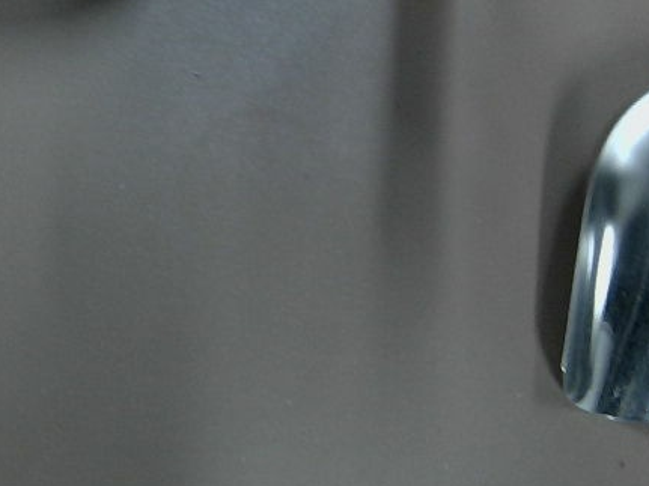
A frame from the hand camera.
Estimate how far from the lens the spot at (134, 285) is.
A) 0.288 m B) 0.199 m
A
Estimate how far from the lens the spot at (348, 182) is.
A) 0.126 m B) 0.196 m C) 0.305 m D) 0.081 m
C
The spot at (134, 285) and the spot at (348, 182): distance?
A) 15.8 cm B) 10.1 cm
B
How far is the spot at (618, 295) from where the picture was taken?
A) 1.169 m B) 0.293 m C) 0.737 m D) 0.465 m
B
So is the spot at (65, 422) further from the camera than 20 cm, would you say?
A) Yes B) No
A
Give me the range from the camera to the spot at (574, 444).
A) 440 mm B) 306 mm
B
